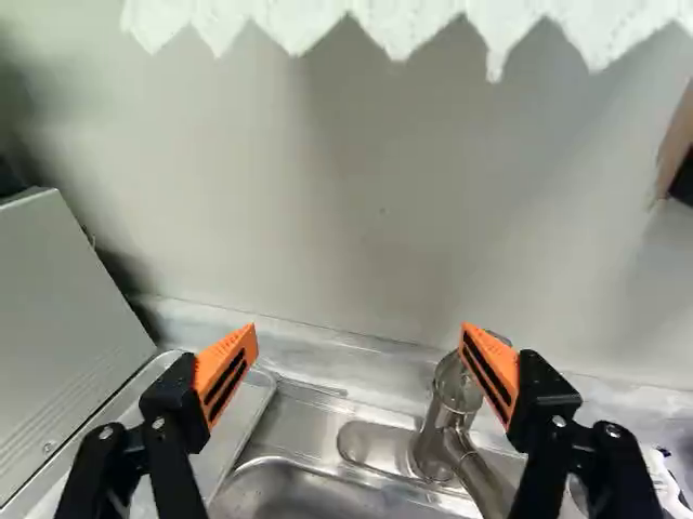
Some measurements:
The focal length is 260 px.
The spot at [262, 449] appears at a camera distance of 35.5 centimeters.
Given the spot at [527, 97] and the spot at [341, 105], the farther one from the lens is the spot at [341, 105].
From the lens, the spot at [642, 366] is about 30.9 centimeters away.
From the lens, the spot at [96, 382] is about 36.0 centimeters away.
